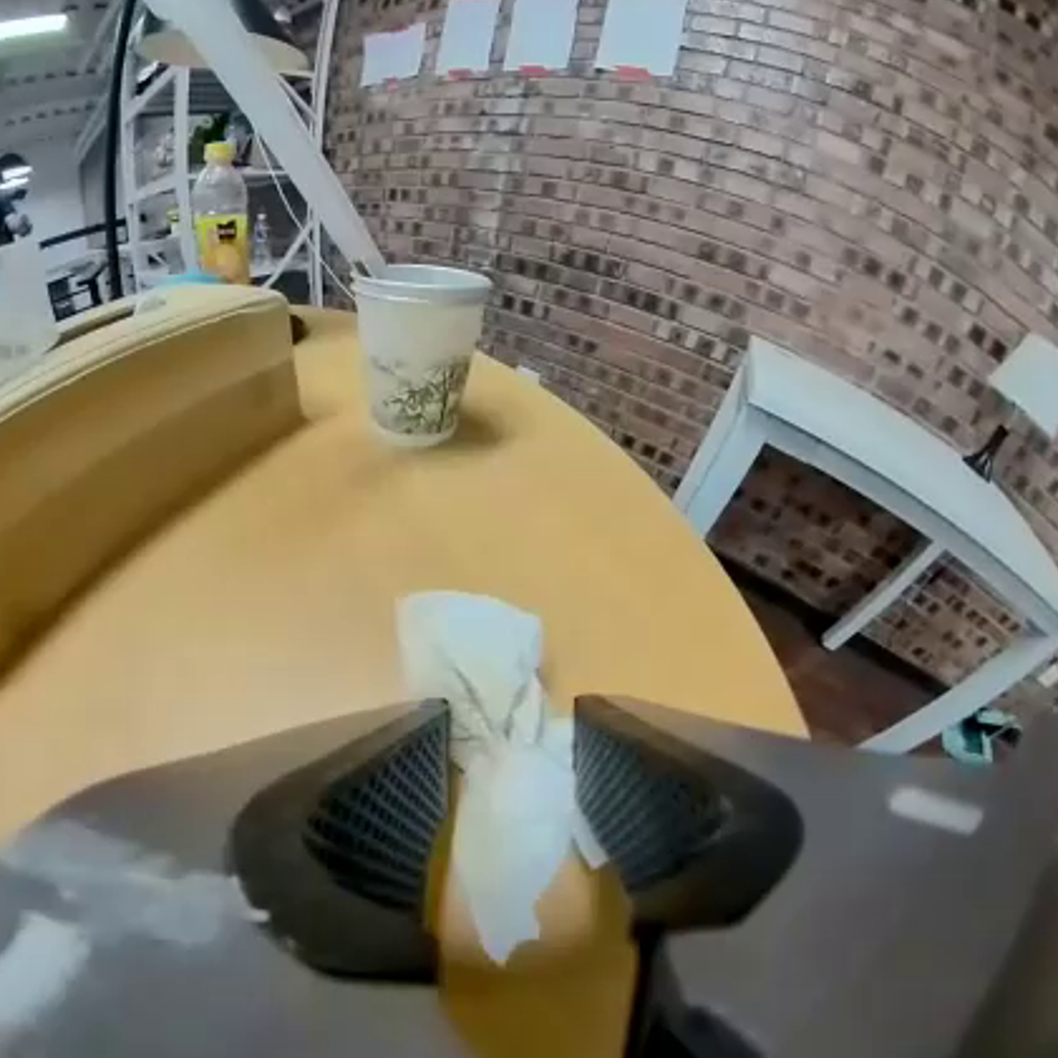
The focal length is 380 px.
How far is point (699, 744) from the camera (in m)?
0.069
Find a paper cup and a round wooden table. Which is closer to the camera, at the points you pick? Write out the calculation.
Paper cup: pixel (421, 353), depth ~ 19.0 cm
Round wooden table: pixel (185, 633), depth ~ 12.1 cm
Depths: 12.1 < 19.0
Answer: round wooden table
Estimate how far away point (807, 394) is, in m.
0.510
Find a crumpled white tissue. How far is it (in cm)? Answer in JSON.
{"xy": [484, 709], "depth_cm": 10.9}
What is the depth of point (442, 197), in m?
1.102
